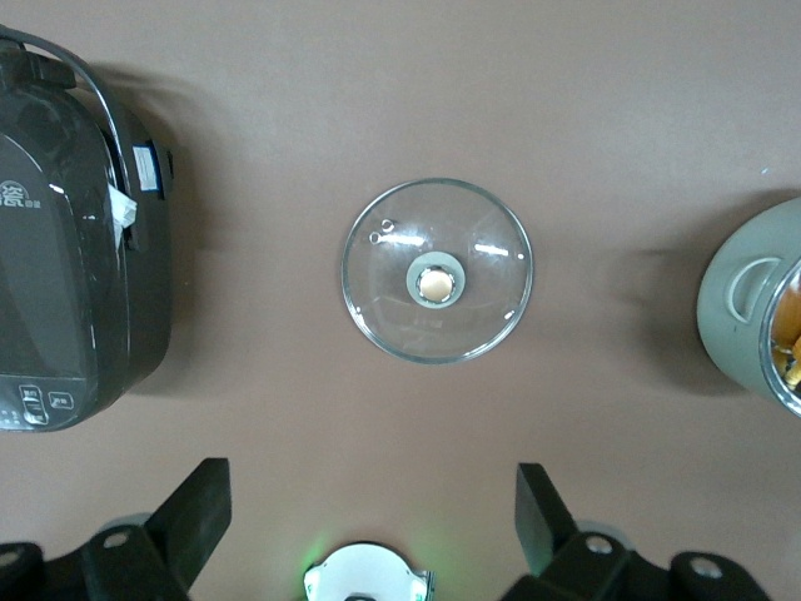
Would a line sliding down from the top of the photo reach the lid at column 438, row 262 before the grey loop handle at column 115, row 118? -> No.
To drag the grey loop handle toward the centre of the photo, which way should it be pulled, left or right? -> Right.
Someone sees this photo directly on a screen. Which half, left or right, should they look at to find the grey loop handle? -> Left.
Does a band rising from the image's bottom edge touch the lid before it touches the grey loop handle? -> Yes.
